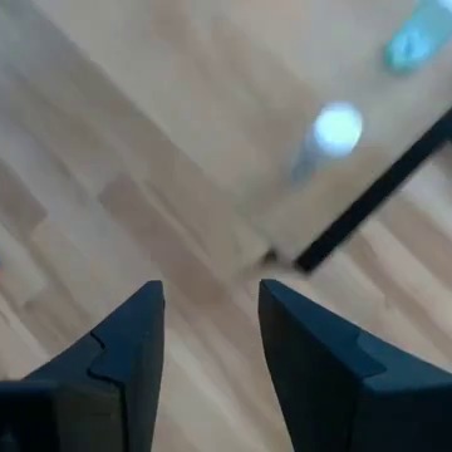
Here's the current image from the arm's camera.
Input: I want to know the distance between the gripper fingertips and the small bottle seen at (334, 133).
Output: 9.0cm
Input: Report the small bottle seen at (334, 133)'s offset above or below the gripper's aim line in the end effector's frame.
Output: up by 3.4cm
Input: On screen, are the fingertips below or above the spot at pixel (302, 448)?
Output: above
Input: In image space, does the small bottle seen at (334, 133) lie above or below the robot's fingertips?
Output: above
